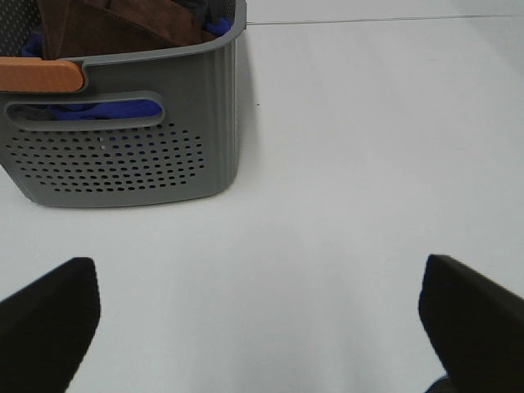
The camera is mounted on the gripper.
Along the direction of approach, how far does the dark reddish-brown towel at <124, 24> lie ahead of the tips? No need to be exact.
Answer: 14 inches
How far laterally do the gripper fingers have to travel to be aligned with the dark reddish-brown towel? No need to be exact.
Answer: 6 inches to the left
Please tell me the depth of the grey perforated basket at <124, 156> as seen from the camera. No need to be exact.
Answer: 15 inches
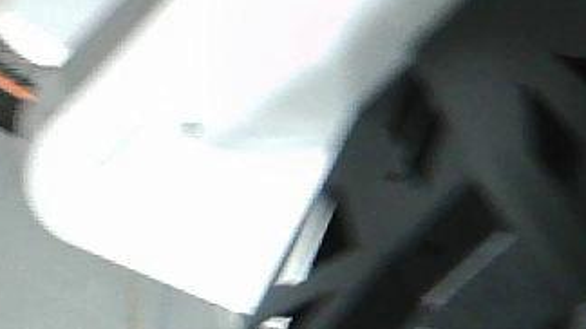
Along the direction of approach, how far does the pale grey bracket at <281, 9> lie ahead of the tips? No need to be exact.
Answer: 13 inches
